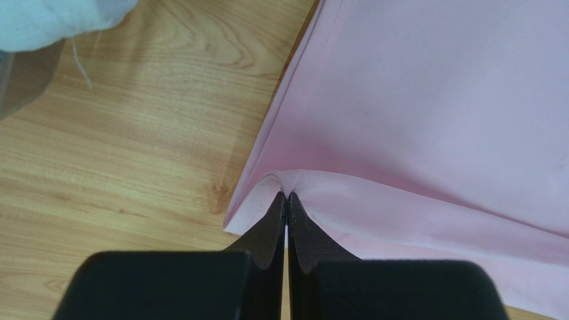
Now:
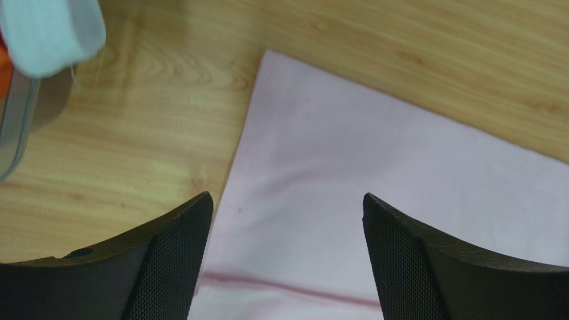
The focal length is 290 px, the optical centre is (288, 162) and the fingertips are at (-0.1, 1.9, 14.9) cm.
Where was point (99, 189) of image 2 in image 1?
[92, 189]
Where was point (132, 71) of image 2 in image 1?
[147, 40]
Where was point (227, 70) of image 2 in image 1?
[277, 53]
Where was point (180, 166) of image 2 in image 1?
[201, 169]
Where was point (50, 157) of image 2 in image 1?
[26, 145]
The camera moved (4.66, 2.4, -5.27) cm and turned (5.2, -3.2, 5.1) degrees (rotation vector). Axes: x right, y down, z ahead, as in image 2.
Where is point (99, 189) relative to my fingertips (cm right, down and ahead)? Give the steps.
Match in image 1: (92, 189)
Lens distortion: small
Corrected for the turn = (92, 189) rotated by (-5.2, 3.2, -5.1) degrees = (116, 231)
Disparity in y = 231 − 189 = 42 px
Pixels from centre = 231 − 162 = 69 px
Depth = (focal length × move down − pixels from centre × move ahead) ÷ disparity = (290 × 2.4 − 69 × (-5.27)) ÷ 42 = (696 − (-363.63)) ÷ 42 = 1059.63 ÷ 42 = 25.2 cm
Right of the camera ≈ -16.6 cm
Down from the camera ≈ 2.3 cm
Offset = (right, down, depth) − fingertips = (-16.6, 2.3, 25.2) − (-0.1, 1.9, 14.9) = (-16.5, 0.4, 10.3) cm
Between the fingers? no
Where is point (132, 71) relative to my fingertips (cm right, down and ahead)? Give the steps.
Match in image 1: (147, 40)
Lens distortion: small
Corrected for the turn = (147, 40) rotated by (-5.2, 3.2, -5.1) degrees = (162, 84)
Disparity in x = 162 − 132 = 30 px
Pixels from centre = 162 − 288 = -126 px
Depth = (focal length × move right − pixels from centre × move ahead) ÷ disparity = (290 × 4.66 − (-126) × (-5.27)) ÷ 30 = (1351.4 − 664.02) ÷ 30 = 687.38 ÷ 30 = 22.9 cm
Right of the camera ≈ -12.5 cm
Down from the camera ≈ -7.3 cm
Offset = (right, down, depth) − fingertips = (-12.5, -7.3, 22.9) − (-0.1, 1.9, 14.9) = (-12.4, -9.2, 8.0) cm
Between the fingers? no
